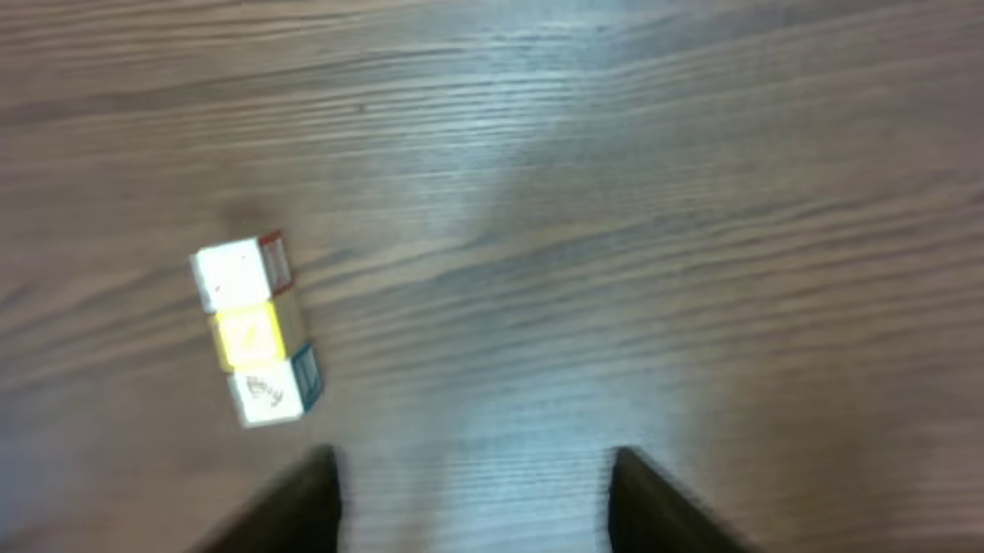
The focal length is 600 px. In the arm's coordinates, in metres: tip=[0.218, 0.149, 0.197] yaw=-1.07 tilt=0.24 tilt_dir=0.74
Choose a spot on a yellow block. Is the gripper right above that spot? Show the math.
Yellow block: pixel (258, 329)
Going straight down, the gripper lands at: (498, 248)
Offset right in the picture ≈ -0.113 m
Offset up in the picture ≈ -0.036 m
Picture right, in the arm's axes = (cos(yaw), sin(yaw)) = (cos(-1.07), sin(-1.07)) = (0.480, -0.877)
Picture up, in the arm's axes = (-sin(yaw), cos(yaw)) = (0.877, 0.480)
Move = offset right × picture right + offset up × picture up = -0.113 × (0.480, -0.877) + (-0.036) × (0.877, 0.480) = (-0.086, 0.082) m
New position = tip + move = (0.218, 0.149) + (-0.086, 0.082) = (0.132, 0.231) m
Distance to move = √((-0.086)² + 0.082²) = 0.119 m
Lined up (within 0.02 m)? 0.119 ≥ 0.02, so no
